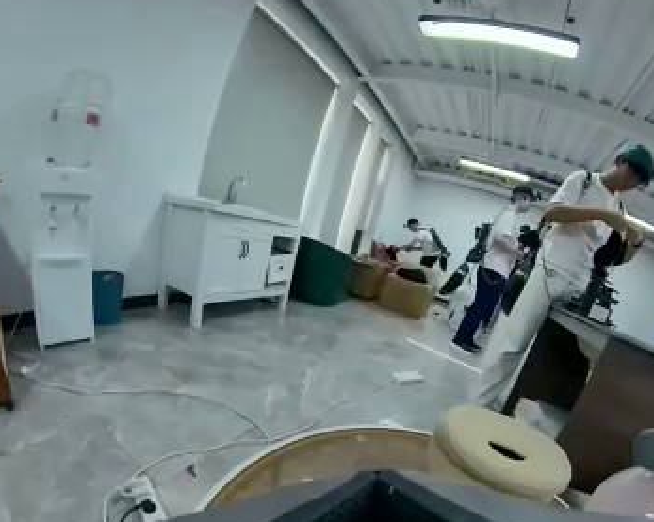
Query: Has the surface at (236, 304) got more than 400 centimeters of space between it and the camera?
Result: no
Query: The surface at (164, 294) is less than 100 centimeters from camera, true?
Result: no
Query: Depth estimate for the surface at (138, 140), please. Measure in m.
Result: about 1.644 meters
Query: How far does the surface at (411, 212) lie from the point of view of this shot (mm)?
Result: about 5519 millimeters
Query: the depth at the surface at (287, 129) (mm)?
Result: about 2840 millimeters
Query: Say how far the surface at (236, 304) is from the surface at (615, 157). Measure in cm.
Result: about 469.7 centimeters
